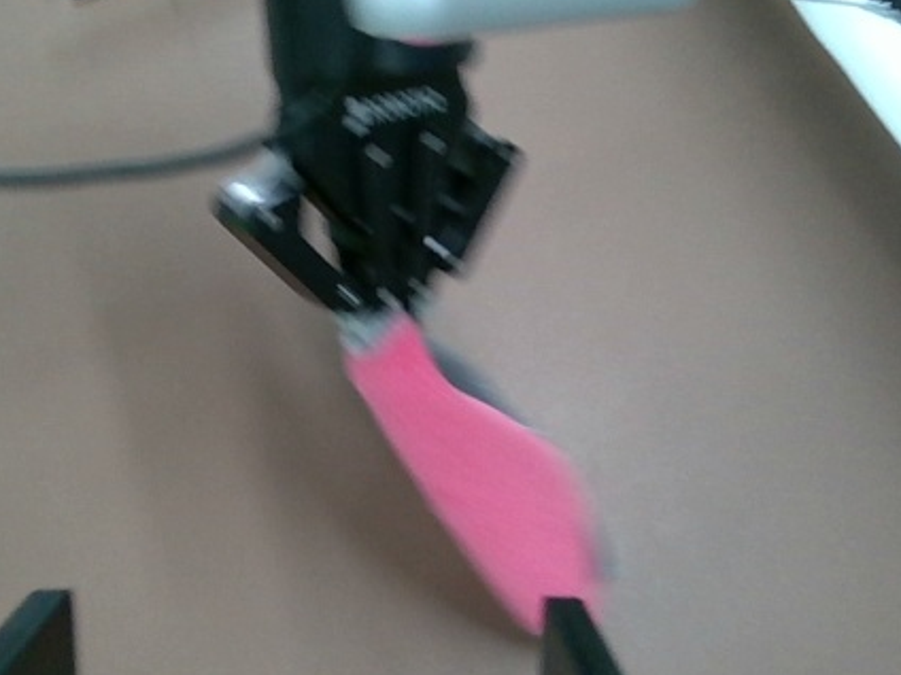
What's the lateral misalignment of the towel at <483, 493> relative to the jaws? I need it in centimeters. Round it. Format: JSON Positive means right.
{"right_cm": 7}

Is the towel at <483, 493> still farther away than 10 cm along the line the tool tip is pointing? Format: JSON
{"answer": true}

